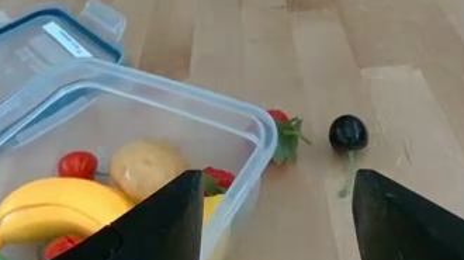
What's the forward offset of the banana at pixel (54, 204) from the fingertips along the tool axis?
=> Close to 129 millimetres.
camera image wise should i go up or down to be aiming at the banana at pixel (54, 204)
=> Nudge it down.
State the lateral offset of the banana at pixel (54, 204) with respect to the gripper tips.
=> Just about 117 millimetres left.
